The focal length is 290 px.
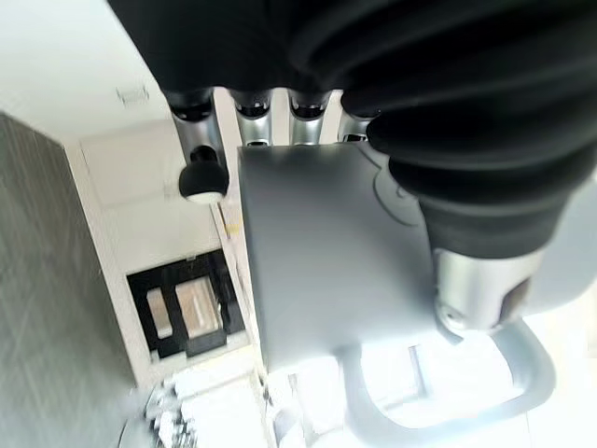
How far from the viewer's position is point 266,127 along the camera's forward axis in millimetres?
138

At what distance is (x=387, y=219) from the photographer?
93 mm

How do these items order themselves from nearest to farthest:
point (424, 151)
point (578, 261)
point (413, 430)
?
point (424, 151), point (413, 430), point (578, 261)

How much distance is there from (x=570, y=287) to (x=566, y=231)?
0.02 metres

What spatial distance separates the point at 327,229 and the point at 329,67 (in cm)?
4.5

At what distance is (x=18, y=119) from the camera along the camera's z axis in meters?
1.28

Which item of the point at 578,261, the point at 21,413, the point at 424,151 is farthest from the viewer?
the point at 21,413

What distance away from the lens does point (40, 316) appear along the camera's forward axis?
1128 mm

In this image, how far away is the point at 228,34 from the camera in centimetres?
6.2

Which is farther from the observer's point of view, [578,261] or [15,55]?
[15,55]

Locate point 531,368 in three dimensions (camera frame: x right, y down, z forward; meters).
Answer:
(0.068, 0.038, 0.086)

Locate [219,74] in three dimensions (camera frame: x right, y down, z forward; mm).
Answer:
(-22, -43, 75)

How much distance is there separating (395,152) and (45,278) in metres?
1.60

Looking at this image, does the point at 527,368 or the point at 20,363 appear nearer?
the point at 527,368

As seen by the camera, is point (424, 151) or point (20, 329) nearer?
point (424, 151)

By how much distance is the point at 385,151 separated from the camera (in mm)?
64

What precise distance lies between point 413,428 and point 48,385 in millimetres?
1486

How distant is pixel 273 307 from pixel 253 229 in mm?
25

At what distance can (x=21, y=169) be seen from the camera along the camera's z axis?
122.9 centimetres

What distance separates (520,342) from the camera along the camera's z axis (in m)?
0.09

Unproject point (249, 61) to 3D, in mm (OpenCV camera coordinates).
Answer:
(-13, -43, 69)

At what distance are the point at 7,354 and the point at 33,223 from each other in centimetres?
55.0

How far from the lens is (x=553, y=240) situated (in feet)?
0.34
